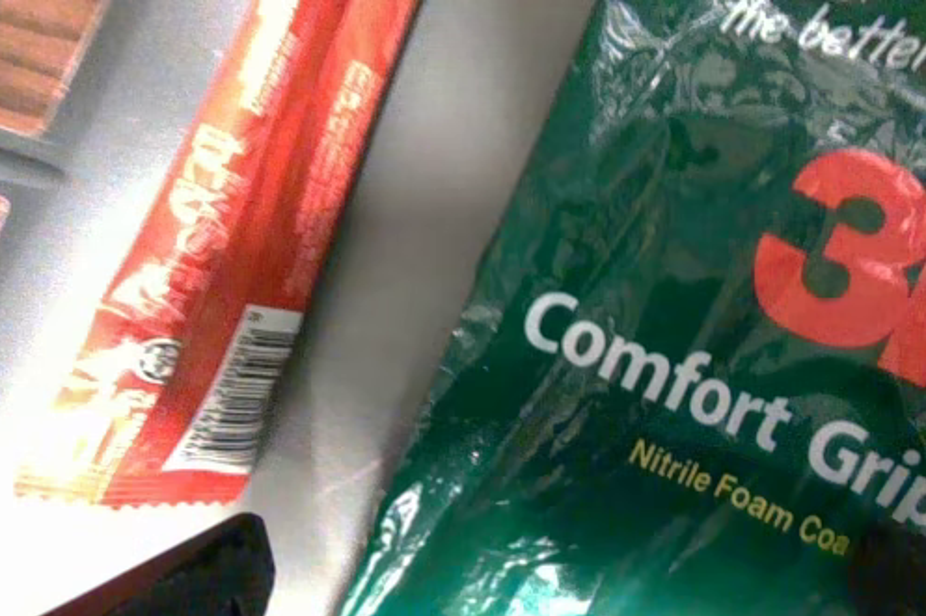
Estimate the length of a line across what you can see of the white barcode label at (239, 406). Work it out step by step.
True size: about 3.2 cm
Opposite edges: (206, 470), (289, 312)
Size in pixels = sqrt((289 - 206)^2 + (470 - 312)^2) = 178 px
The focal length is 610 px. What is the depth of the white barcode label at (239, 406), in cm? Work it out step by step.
Distance from the camera = focal length * true size / size in pixels = 610 * 3.2 / 178 = 11.0 cm
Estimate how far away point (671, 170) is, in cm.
9.7
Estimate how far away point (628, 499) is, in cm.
9.9
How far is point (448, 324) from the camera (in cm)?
11.2
